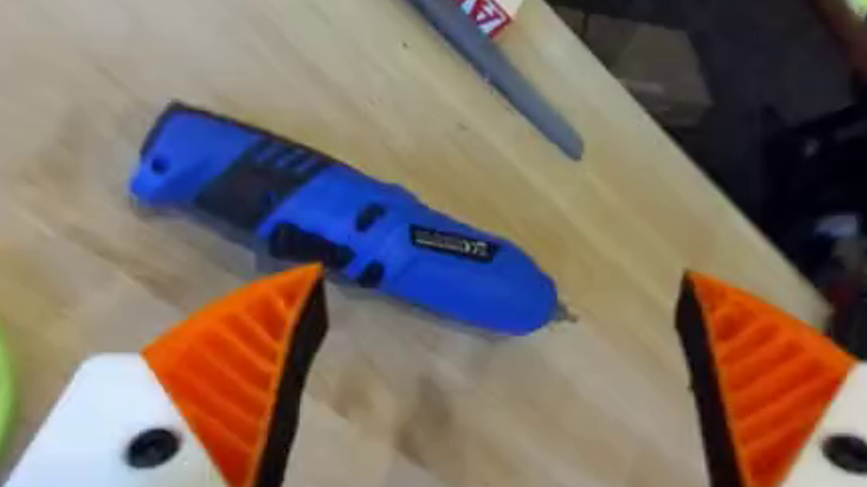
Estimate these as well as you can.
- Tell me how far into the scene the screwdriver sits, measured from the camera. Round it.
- about 30 cm
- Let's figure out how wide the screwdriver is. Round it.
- about 4 cm
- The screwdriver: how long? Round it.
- about 20 cm
